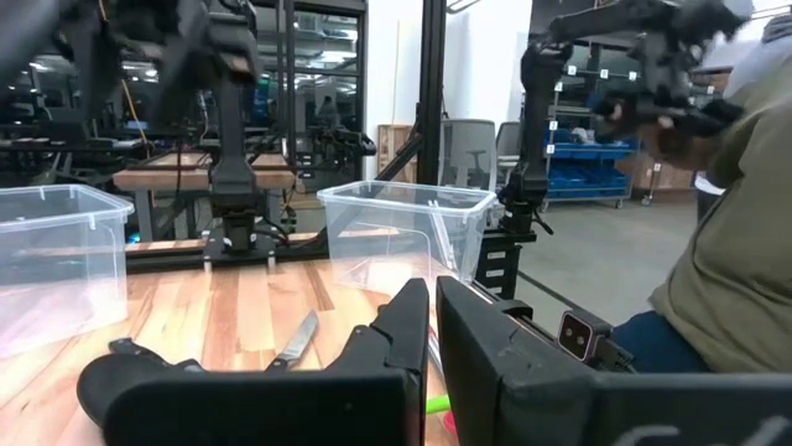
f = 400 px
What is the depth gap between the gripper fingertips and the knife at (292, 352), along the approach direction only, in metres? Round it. 0.28
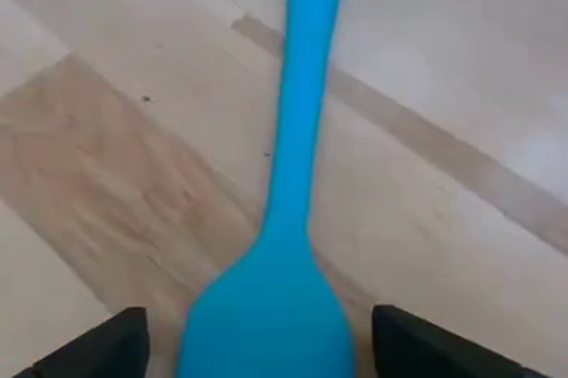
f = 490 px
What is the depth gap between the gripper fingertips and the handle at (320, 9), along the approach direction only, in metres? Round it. 0.07
